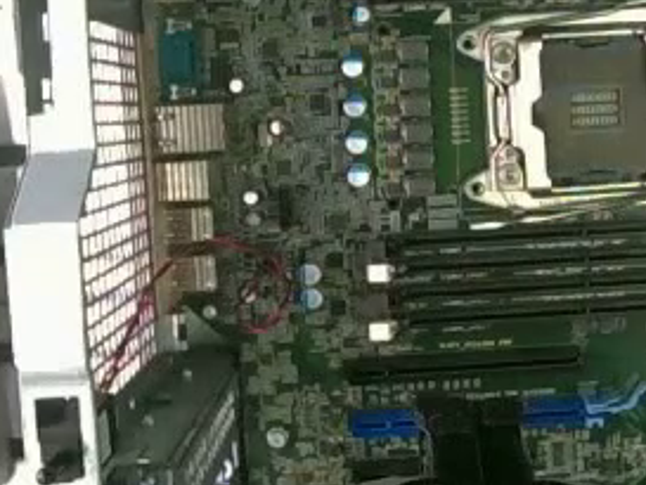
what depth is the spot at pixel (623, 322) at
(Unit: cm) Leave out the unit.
35.7
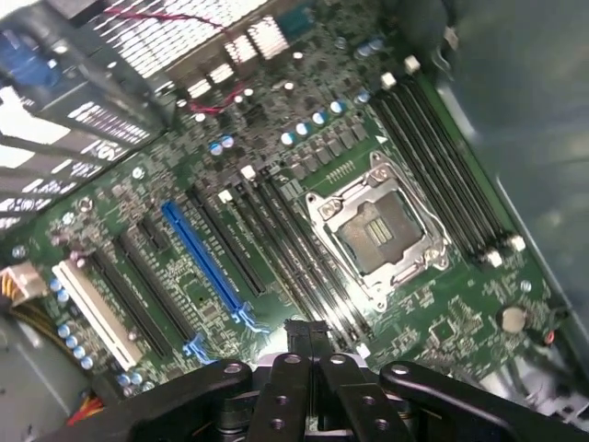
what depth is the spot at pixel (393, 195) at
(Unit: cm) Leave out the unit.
26.3
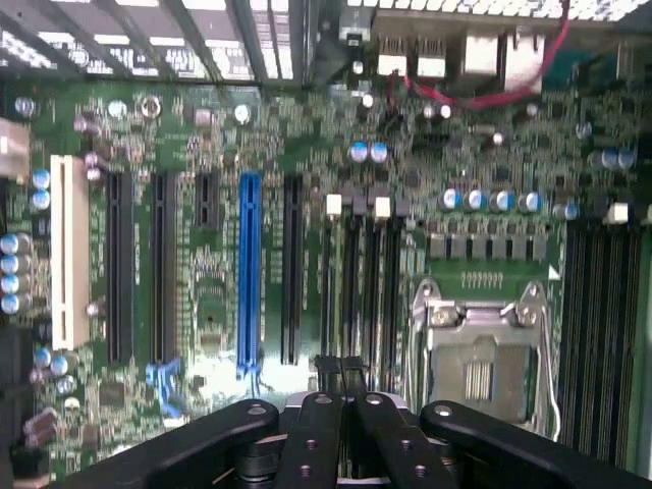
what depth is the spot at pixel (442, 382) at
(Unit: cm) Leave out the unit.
20.1
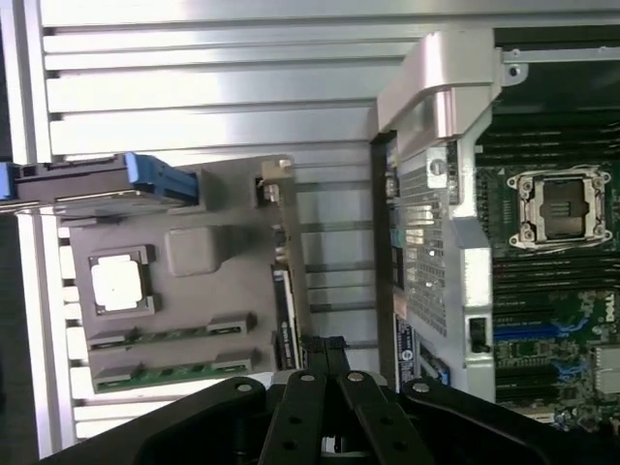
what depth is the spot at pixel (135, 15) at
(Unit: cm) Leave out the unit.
36.2
